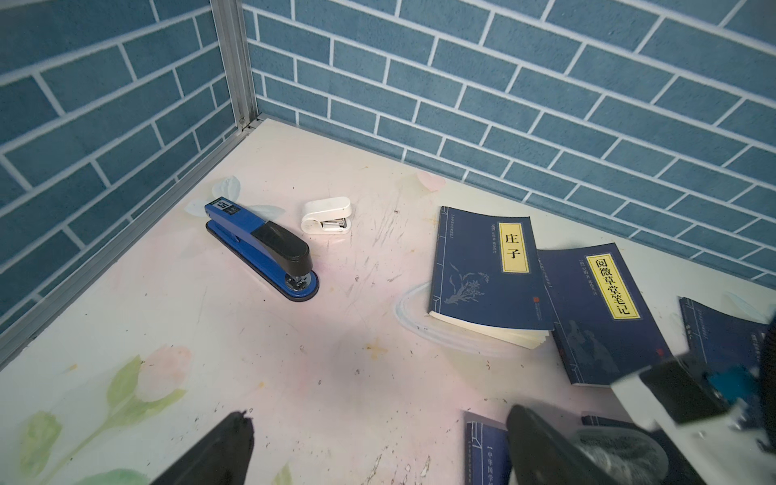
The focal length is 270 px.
If a gripper carried one of them right in front of its camera, which would leave less of the scene visible, the dark blue book at <489, 292> or the small white stapler at <324, 219>?

The dark blue book

In a left-right flipped copy of this picture, which side would the small white stapler at <324, 219> be on relative to the dark blue book at <489, 292>, right or left?

Right

If this photo is mirrored horizontally, which side of the dark blue book at <489, 292> will the small white stapler at <324, 219> be on, left or right?

Right

